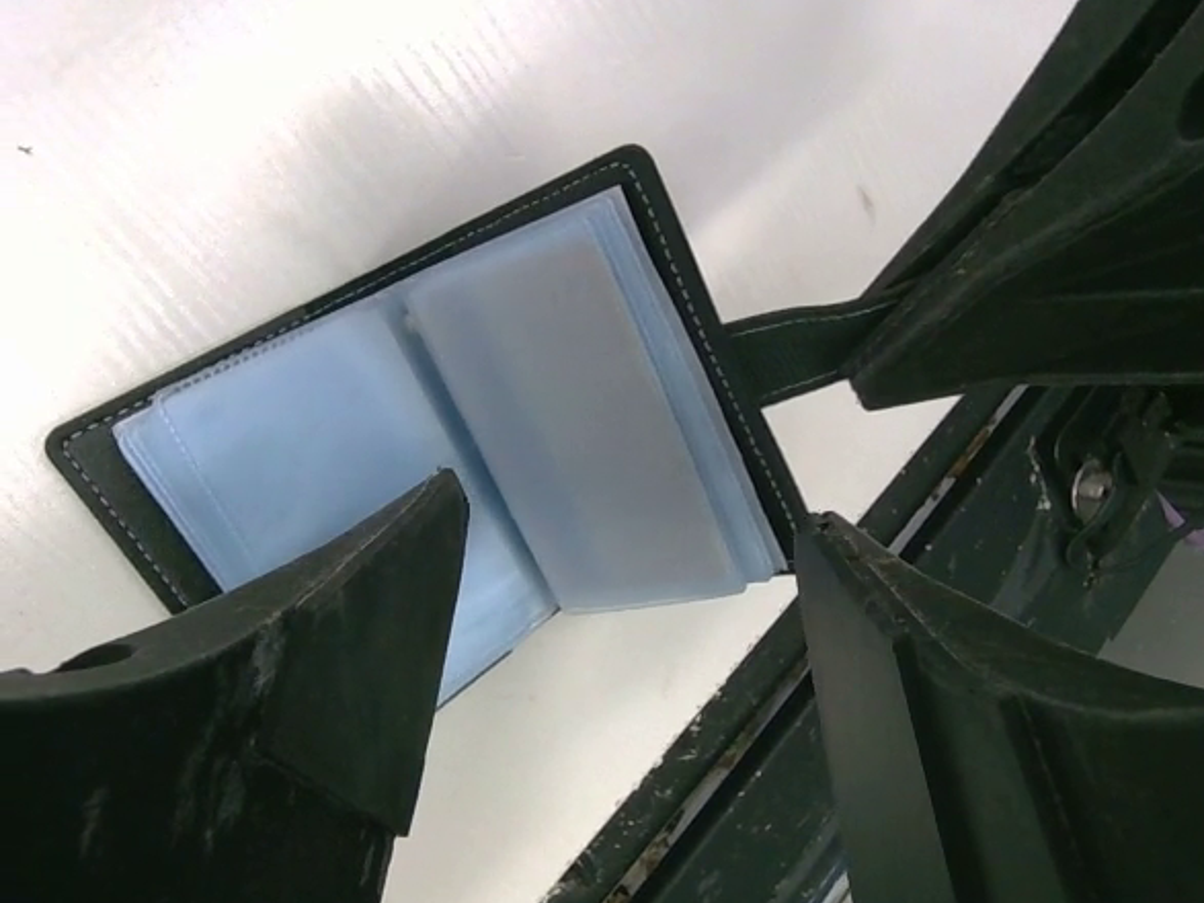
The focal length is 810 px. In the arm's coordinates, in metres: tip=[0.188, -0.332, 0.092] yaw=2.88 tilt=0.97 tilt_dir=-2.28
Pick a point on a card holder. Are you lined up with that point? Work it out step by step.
Card holder: at (536, 354)
Going straight down, the gripper lands at: (529, 504)
Error right in the image ≈ -0.005 m
Error up in the image ≈ 0.034 m
Image right, in the arm's axes = (cos(yaw), sin(yaw)) = (cos(2.88), sin(2.88)) = (-0.966, 0.259)
Image up, in the arm's axes = (-sin(yaw), cos(yaw)) = (-0.259, -0.966)
Move = error right * image right + error up * image up = -0.005 * (-0.966, 0.259) + 0.034 * (-0.259, -0.966) = (-0.004, -0.034) m
Target = tip + move = (0.188, -0.332) + (-0.004, -0.034) = (0.184, -0.366) m
Distance to move = sqrt((-0.004)^2 + (-0.034)^2) = 0.034 m
Lined up (within 0.02 m)? 0.034 >= 0.02, so no
